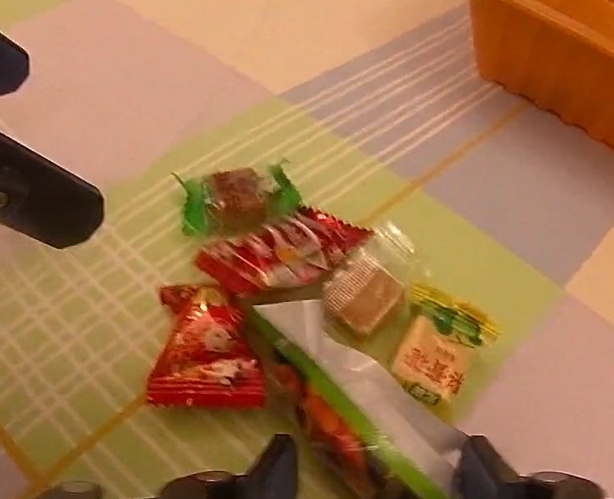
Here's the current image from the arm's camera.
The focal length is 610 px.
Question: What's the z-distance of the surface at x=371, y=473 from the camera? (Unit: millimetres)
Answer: 133 millimeters

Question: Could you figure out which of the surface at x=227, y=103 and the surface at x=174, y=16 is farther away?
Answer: the surface at x=174, y=16

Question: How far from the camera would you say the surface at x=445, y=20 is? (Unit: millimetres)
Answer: 333 millimeters

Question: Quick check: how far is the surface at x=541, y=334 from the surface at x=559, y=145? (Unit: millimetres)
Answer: 110 millimeters

